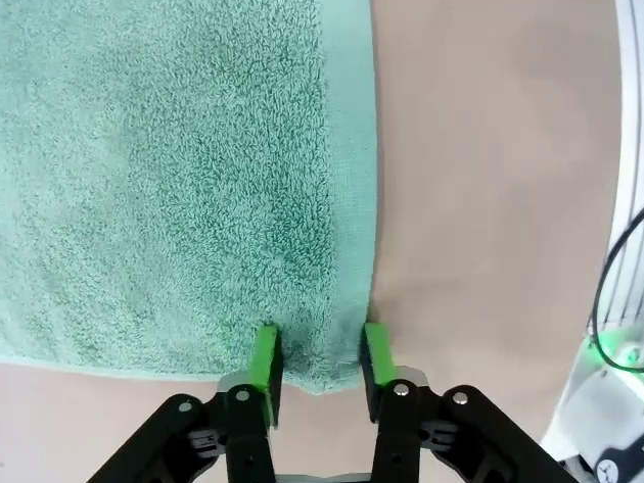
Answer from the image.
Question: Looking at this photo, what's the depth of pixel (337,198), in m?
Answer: Its depth is about 0.133 metres.

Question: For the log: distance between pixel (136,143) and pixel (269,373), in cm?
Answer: The distance is about 9.7 centimetres.

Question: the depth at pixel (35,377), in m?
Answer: That's 0.169 metres.

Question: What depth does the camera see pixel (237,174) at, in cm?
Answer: Approximately 12.9 centimetres.

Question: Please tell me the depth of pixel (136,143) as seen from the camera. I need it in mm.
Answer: Roughly 124 millimetres.

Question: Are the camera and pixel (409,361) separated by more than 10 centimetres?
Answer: yes

